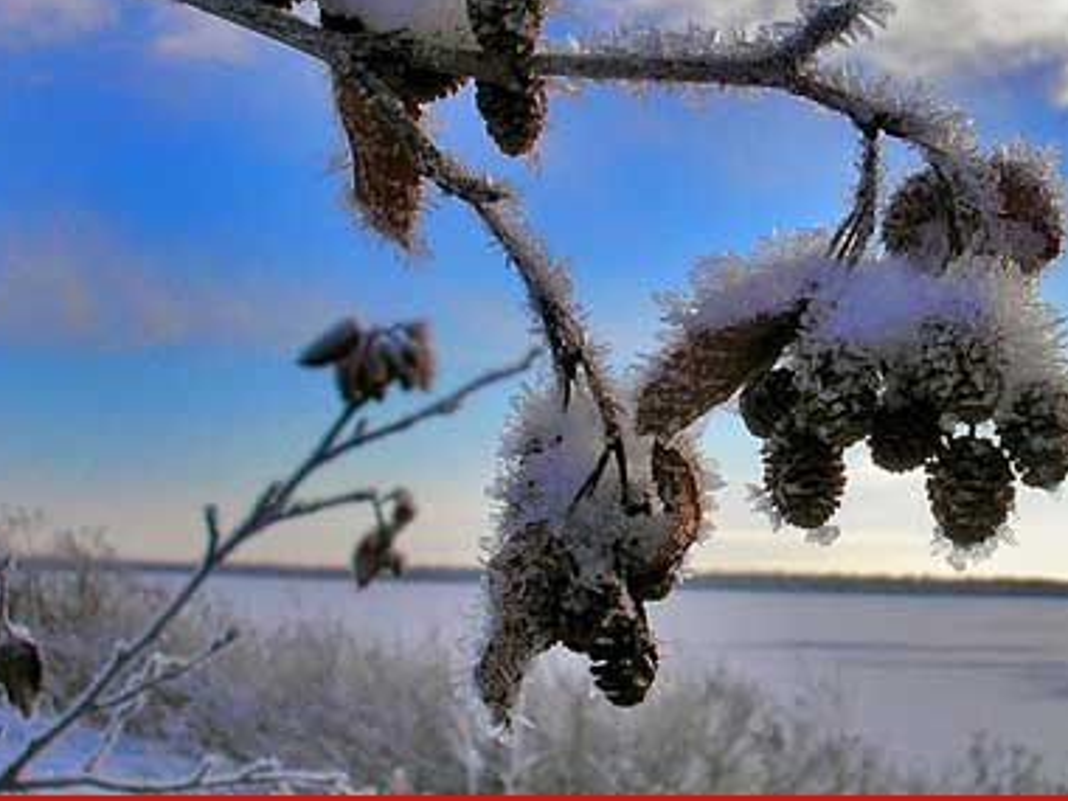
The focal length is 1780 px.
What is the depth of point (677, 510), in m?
0.284
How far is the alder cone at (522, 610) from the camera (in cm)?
27.8
